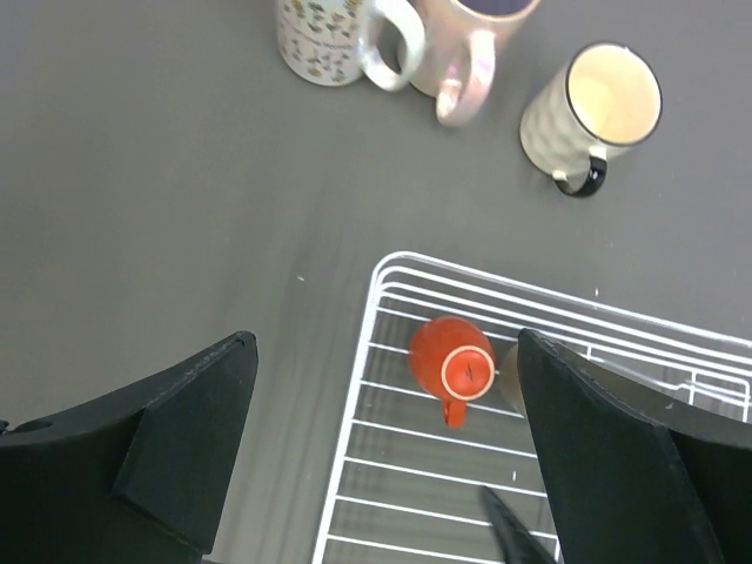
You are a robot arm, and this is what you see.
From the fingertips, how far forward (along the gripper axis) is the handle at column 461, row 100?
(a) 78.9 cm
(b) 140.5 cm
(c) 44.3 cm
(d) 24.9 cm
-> d
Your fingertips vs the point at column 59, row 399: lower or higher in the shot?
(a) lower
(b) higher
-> b
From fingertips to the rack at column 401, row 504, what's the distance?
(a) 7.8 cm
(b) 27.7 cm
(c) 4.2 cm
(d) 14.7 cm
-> b
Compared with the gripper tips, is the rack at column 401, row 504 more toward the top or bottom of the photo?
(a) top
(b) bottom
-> b
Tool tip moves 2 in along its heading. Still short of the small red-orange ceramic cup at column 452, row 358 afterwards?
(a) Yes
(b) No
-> a
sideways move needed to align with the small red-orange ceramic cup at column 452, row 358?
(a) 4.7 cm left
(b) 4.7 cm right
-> b
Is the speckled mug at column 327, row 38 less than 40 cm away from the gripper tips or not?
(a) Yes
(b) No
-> a
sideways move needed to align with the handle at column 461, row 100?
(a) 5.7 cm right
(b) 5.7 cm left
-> a
